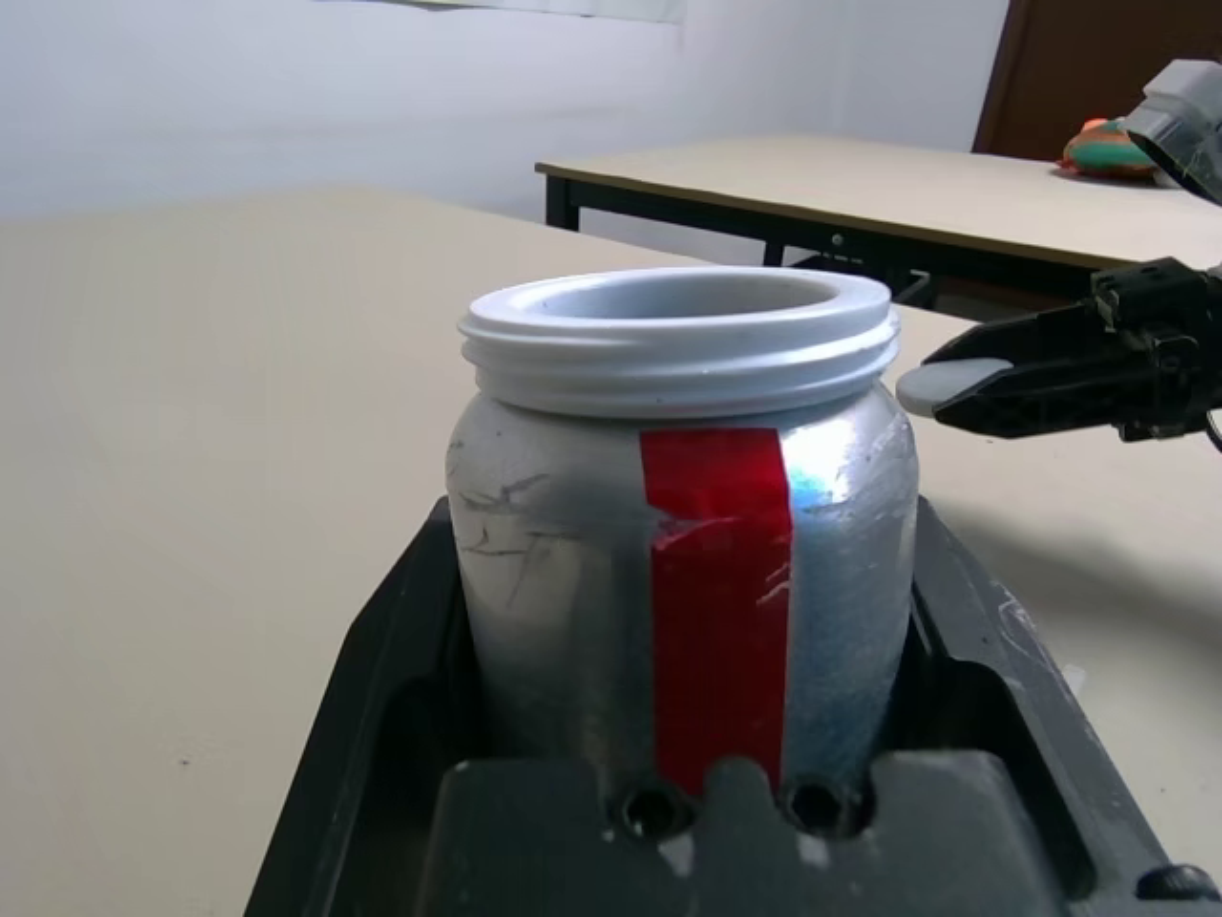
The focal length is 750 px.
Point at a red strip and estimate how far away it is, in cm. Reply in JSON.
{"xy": [718, 581], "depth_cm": 7.2}
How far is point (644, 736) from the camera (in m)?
0.078
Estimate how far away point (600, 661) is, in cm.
7.6
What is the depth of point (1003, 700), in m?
0.074
